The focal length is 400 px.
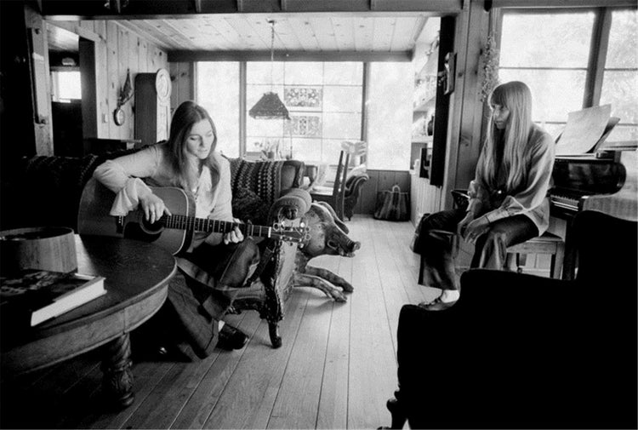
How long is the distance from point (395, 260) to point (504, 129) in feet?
5.62

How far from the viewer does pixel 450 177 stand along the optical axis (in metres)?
3.24

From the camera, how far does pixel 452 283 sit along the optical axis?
2332 mm

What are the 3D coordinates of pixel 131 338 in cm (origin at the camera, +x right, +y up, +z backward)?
(-88, -58, -188)

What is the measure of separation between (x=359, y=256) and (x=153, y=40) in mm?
4637

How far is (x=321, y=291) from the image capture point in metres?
2.76

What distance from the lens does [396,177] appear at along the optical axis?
251 inches

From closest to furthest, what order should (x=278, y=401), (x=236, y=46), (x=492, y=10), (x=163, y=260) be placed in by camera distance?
(x=163, y=260)
(x=278, y=401)
(x=492, y=10)
(x=236, y=46)

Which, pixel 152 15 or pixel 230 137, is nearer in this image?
pixel 152 15

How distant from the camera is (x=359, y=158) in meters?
6.32

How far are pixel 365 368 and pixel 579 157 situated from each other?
1524 mm

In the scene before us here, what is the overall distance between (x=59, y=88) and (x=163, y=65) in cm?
224

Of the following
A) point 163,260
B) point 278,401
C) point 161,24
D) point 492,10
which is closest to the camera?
point 163,260

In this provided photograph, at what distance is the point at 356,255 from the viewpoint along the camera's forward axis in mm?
3734

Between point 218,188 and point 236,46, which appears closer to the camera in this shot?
point 218,188

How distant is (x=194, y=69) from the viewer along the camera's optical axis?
659cm

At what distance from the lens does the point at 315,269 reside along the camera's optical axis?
279 cm

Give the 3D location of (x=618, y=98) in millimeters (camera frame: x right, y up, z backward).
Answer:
(2540, 987, -3414)

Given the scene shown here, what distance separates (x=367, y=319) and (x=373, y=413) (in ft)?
2.83

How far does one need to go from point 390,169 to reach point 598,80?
3.32 metres

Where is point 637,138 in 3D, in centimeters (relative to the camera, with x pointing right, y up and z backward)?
(264, 63, -333)

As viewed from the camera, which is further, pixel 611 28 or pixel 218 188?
pixel 611 28

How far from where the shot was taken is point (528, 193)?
6.57ft
